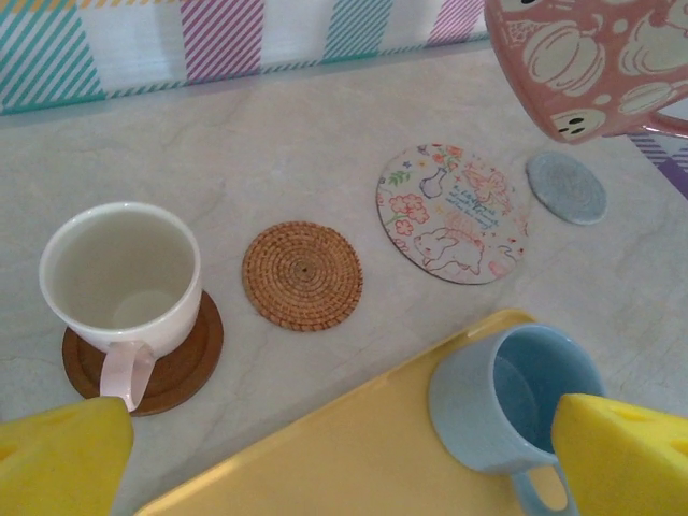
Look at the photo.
The vector from the small grey coaster at pixel x=565, y=187 to the wicker coaster at pixel x=303, y=275 has a length of 353mm.
Of the small grey coaster at pixel x=565, y=187 and the white cup, the one nearer the lens is the white cup.
Looking at the floral coaster at pixel x=450, y=213 and the wicker coaster at pixel x=303, y=275, what sits nearer the lens is the wicker coaster.
The distance from the camera to the brown coaster at pixel x=184, y=372 is 307mm.
The floral coaster at pixel x=450, y=213 measures 172mm across.
